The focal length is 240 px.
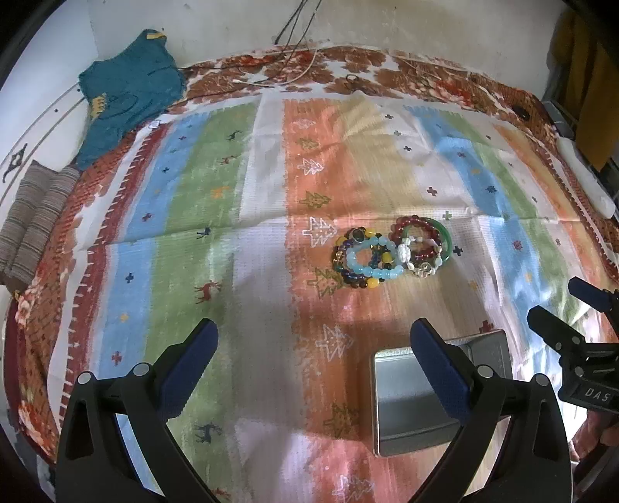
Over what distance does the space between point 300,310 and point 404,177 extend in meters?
0.266

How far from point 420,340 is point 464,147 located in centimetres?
50.9

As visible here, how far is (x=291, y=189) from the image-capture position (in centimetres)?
33.6

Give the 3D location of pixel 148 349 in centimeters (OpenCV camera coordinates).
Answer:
(-19.2, 11.0, 21.2)

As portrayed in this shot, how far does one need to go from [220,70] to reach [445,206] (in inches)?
31.01

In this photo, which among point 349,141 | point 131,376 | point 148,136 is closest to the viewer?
point 131,376

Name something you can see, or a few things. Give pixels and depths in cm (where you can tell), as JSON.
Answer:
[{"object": "striped folded cloth", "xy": [35, 217]}, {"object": "teal garment", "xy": [128, 93]}, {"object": "floral bedspread", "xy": [348, 74], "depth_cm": 56.7}]

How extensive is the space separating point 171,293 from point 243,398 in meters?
0.151

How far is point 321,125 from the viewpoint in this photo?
421mm

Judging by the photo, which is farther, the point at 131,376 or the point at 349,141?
the point at 349,141

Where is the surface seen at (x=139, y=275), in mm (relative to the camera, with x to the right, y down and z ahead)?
(-235, 28, 259)

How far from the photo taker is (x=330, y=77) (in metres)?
0.559

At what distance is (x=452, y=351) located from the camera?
0.077 meters

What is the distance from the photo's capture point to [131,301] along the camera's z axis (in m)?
0.241

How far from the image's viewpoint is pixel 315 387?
201 mm

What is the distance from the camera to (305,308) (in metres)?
0.245

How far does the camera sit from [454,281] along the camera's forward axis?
10.39 inches

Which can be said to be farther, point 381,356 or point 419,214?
point 419,214
